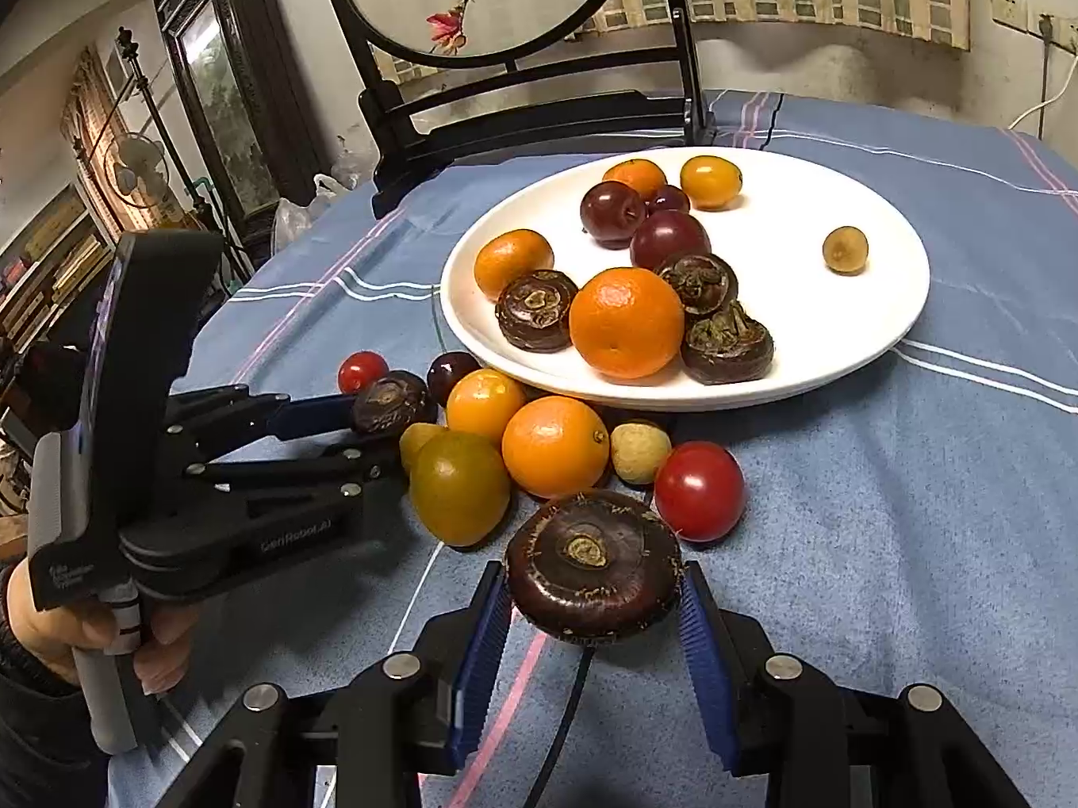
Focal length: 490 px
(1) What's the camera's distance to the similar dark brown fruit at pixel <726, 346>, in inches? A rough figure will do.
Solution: 7 in
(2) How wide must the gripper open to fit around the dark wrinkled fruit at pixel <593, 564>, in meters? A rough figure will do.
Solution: 0.04 m
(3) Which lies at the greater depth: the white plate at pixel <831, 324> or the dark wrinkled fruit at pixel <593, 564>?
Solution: The white plate
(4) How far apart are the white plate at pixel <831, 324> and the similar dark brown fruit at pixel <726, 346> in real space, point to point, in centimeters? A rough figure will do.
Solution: 7 cm
